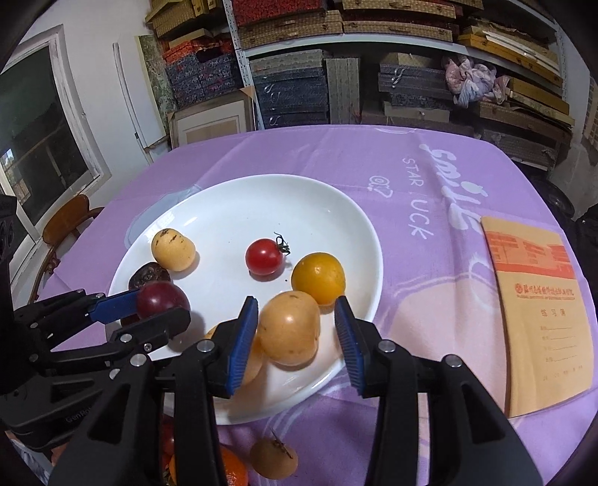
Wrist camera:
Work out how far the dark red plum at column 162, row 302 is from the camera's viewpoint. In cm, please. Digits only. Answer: 13.1
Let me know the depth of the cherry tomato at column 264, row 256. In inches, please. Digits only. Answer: 7.1
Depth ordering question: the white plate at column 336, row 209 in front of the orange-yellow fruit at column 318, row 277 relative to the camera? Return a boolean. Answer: False
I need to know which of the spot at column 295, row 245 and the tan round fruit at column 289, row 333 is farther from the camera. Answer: spot at column 295, row 245
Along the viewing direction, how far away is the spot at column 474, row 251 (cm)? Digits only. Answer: 17.4
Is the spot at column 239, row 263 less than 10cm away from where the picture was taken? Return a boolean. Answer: False
